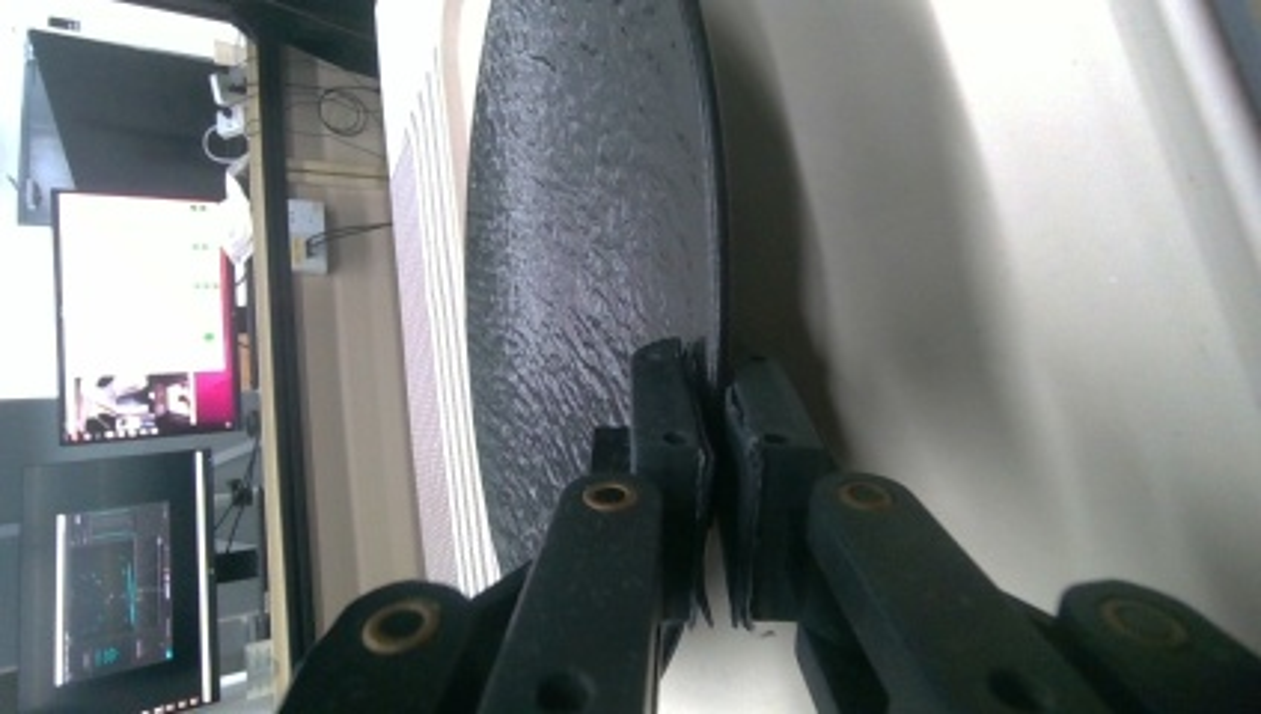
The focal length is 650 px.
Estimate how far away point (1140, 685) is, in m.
0.05
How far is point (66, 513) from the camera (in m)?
1.48
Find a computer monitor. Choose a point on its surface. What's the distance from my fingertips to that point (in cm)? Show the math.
Where the fingertips would meet: at (686, 398), depth ≈ 11.4 cm
Computer monitor: at (147, 337), depth ≈ 157.1 cm
Ahead = object depth - fingertip depth = 157.1 - 11.4 = 145.7 cm
Right of the fingertips ≈ -119.9 cm
Down from the fingertips ≈ -5.2 cm
Straight-line distance = √(ahead² + right² + down²) = √(145.7² + (-119.9)² + (-5.2)²) = 188.8 cm
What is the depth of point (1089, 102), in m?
0.08
